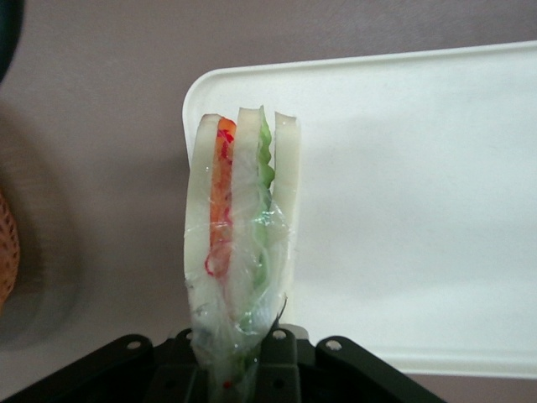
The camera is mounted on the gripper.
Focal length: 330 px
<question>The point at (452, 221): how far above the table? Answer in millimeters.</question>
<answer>0</answer>
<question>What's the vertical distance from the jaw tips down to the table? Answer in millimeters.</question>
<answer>123</answer>
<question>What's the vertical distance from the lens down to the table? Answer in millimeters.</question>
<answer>260</answer>
